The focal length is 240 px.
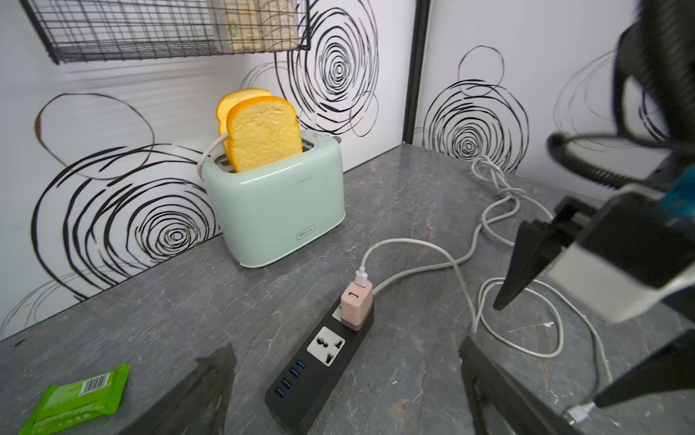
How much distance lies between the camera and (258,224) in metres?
0.36

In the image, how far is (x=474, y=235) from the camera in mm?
462

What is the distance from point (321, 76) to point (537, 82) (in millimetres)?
525

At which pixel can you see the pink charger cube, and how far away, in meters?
(357, 306), 0.272 meters

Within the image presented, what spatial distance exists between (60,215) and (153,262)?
146 mm

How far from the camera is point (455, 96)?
74.0cm

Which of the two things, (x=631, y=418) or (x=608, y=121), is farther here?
(x=608, y=121)

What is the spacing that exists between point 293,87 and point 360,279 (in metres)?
0.44

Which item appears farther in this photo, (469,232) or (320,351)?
(469,232)

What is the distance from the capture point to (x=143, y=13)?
1.033 ft

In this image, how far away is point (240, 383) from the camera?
28.5 cm

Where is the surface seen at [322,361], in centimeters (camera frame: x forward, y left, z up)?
(27.1, 2.6, -14.8)

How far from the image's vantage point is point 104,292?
395 mm

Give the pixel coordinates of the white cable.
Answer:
(462, 284)

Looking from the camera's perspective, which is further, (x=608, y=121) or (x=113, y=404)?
(x=608, y=121)

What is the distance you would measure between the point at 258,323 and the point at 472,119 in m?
0.76

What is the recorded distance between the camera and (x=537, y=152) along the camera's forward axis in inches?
25.25

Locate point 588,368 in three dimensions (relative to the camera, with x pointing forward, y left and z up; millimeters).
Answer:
(283, -284, -162)

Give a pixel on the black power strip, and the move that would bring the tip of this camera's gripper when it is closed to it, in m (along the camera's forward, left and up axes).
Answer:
(319, 362), offset (0.176, 0.029, -0.098)

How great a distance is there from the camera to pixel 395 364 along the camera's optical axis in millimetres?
295
